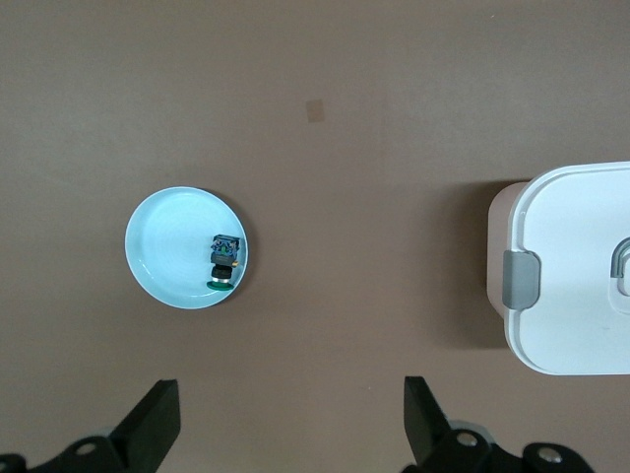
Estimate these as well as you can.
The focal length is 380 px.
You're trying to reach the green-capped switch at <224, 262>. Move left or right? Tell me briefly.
Left, judging by the image.

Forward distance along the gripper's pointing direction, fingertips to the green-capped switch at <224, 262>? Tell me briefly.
About 15.3 inches, forward only.

